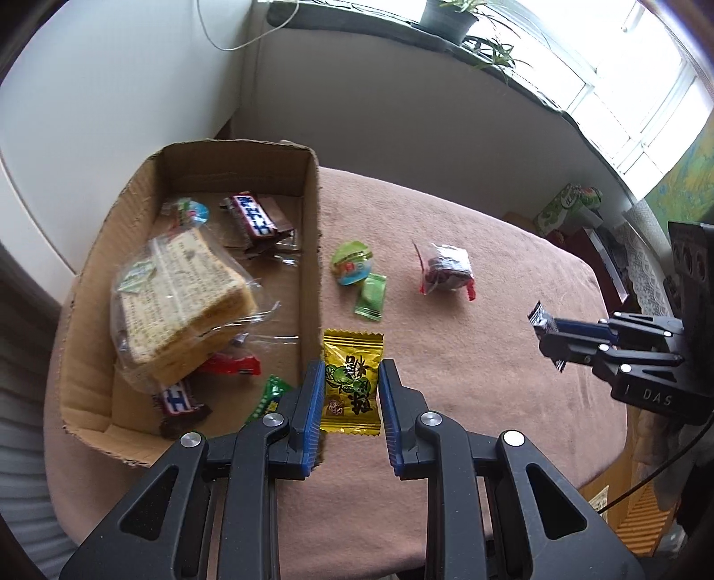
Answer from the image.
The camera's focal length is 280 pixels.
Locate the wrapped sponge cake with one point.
<178, 304>
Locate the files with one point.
can't see any files
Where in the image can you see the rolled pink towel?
no rolled pink towel in view
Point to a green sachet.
<371, 296>
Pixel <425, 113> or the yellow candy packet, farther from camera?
pixel <425, 113>
